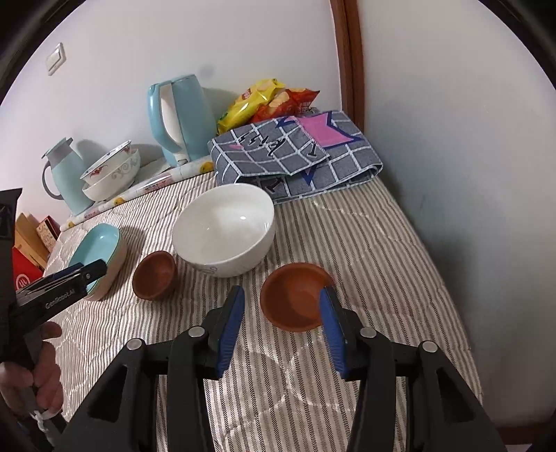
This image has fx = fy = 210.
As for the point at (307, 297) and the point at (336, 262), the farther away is the point at (336, 262).
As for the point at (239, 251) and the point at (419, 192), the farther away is the point at (419, 192).
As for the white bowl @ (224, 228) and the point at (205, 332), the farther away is the white bowl @ (224, 228).
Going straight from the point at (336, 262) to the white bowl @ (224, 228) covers 6 in.
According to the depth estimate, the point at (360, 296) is 8 in from the camera.
